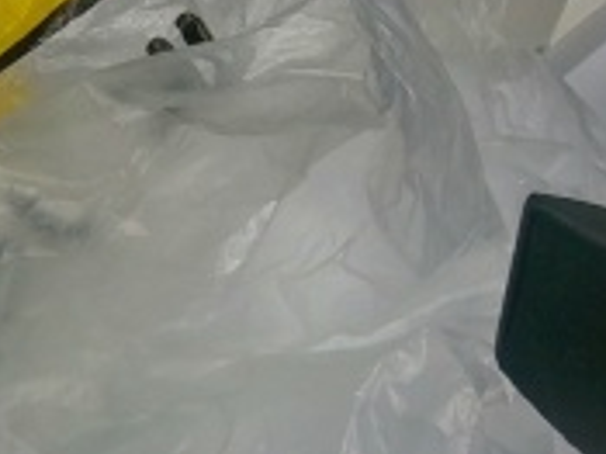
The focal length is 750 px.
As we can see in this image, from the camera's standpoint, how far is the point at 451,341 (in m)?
0.176

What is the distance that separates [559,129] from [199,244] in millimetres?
179

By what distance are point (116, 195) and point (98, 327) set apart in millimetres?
35

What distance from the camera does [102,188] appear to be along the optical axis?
17.3cm

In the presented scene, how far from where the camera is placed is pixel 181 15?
0.192 meters

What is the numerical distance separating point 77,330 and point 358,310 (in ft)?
0.227

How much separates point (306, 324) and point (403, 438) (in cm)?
4.0

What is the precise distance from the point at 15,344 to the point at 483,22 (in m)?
0.276

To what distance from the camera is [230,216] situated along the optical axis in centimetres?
18.6

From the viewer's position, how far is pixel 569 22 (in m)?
0.466

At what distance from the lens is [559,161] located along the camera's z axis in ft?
0.990

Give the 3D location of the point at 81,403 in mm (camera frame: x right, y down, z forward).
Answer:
(-56, 45, 183)

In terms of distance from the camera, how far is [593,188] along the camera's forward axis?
0.963 feet

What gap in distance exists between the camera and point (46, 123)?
164mm

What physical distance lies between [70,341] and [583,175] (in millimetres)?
199

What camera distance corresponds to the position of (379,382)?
163 mm

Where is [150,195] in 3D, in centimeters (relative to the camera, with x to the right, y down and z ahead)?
(-3.7, -0.8, 17.8)

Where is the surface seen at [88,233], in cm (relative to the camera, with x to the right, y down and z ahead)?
(-5.2, 0.2, 17.5)
